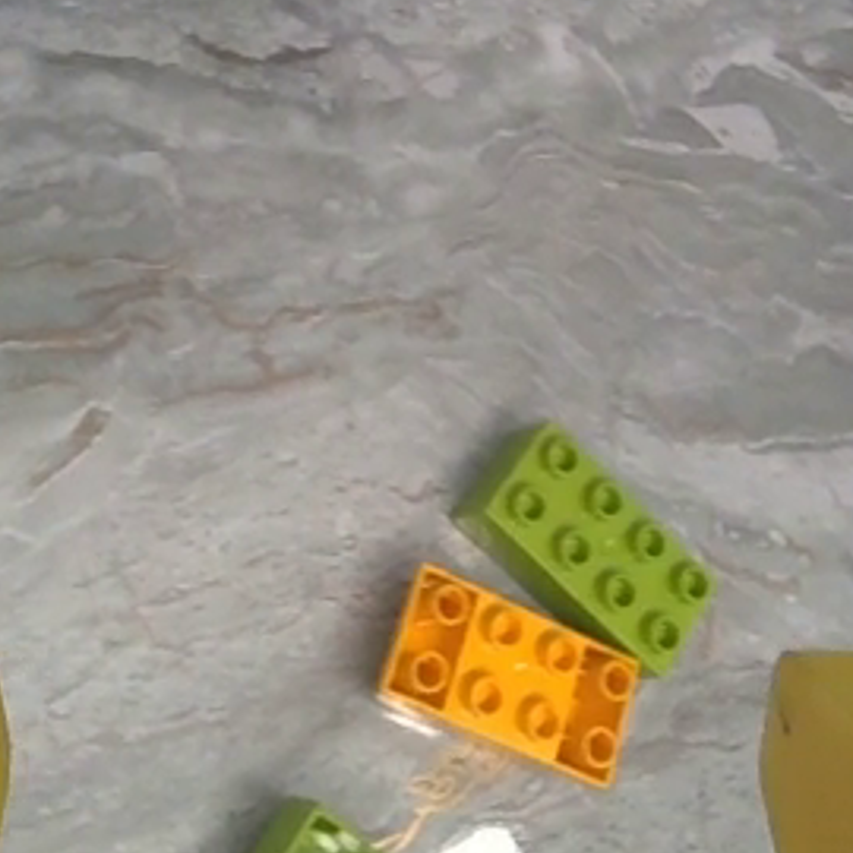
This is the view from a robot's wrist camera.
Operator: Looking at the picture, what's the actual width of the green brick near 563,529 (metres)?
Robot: 0.036
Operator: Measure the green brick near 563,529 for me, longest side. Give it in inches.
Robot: 2.6
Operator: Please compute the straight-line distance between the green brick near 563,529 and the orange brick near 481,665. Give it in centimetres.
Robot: 4.0
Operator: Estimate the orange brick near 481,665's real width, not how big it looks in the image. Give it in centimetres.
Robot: 3.1
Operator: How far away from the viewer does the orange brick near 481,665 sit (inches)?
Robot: 11.5
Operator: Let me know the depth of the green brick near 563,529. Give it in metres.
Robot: 0.308
